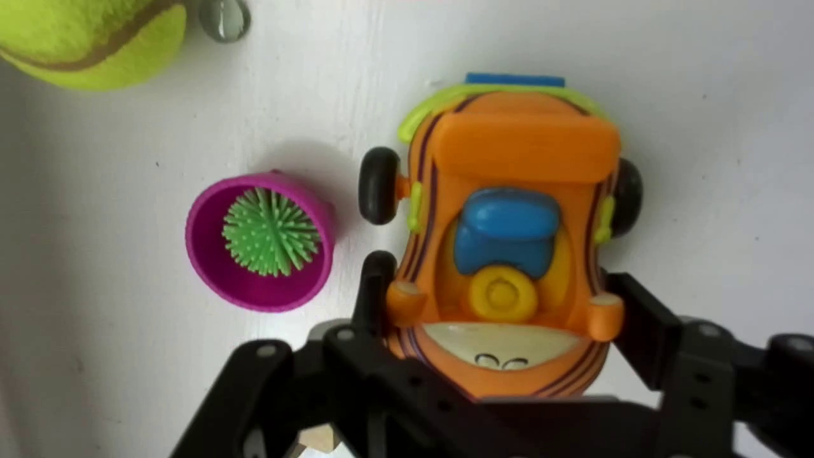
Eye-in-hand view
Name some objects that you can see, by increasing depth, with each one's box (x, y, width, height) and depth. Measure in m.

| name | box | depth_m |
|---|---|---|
| yellow tennis ball | [0, 0, 186, 90] | 0.139 |
| green spiky ball | [222, 188, 98, 89] | 0.186 |
| purple plastic cup | [186, 170, 149, 142] | 0.189 |

